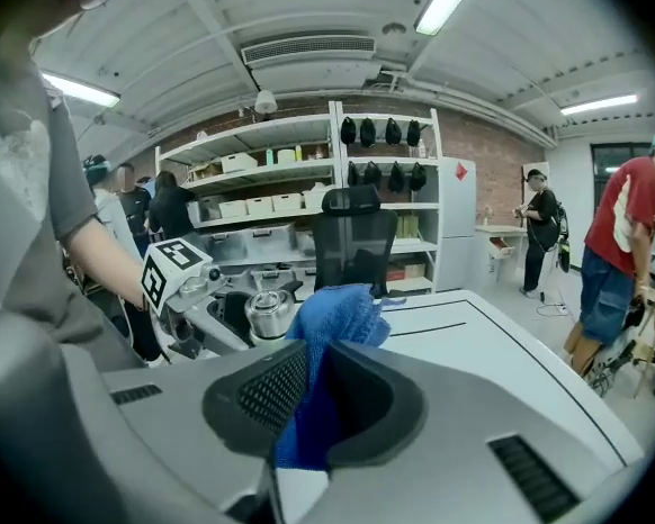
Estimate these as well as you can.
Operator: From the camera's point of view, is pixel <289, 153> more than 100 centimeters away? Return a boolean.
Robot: True
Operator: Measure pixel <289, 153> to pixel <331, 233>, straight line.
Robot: 113 centimeters
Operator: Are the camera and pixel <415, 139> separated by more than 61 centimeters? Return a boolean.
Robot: True
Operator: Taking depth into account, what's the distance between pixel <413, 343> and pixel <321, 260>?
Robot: 84 centimeters
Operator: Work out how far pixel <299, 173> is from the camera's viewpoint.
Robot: 170 centimeters
